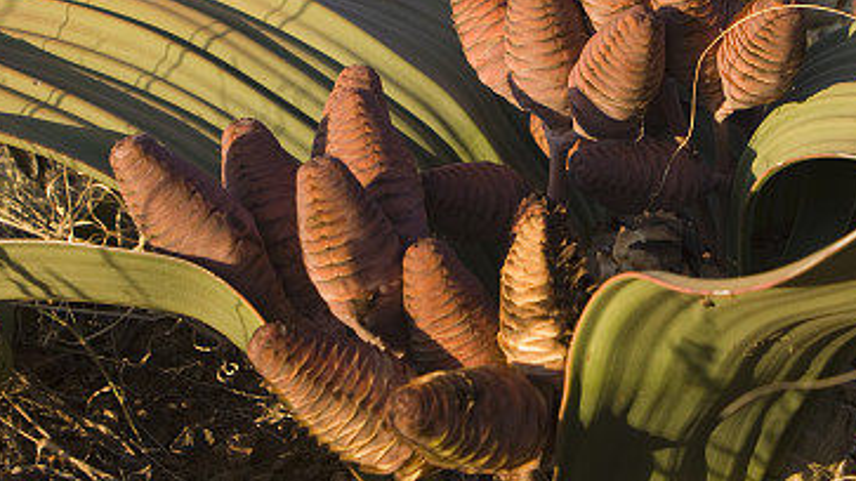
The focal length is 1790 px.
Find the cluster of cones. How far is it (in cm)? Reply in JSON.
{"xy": [380, 284], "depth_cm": 55.4}
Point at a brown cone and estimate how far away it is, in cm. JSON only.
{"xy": [350, 253], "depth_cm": 54.1}
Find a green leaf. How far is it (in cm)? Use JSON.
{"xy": [189, 3], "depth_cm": 70.5}
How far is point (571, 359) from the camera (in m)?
0.558
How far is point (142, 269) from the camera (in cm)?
55.9
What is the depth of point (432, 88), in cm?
69.9
